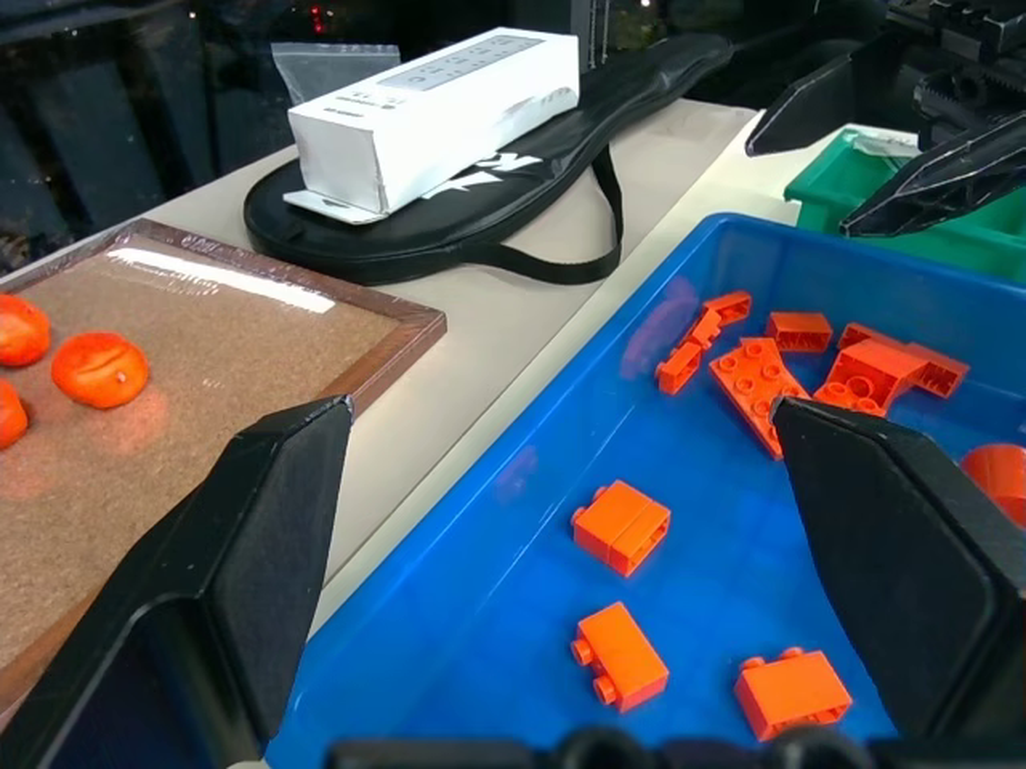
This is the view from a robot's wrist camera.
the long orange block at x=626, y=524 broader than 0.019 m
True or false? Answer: True.
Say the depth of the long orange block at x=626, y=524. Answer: From where the picture was taken, the long orange block at x=626, y=524 is about 0.245 m away.
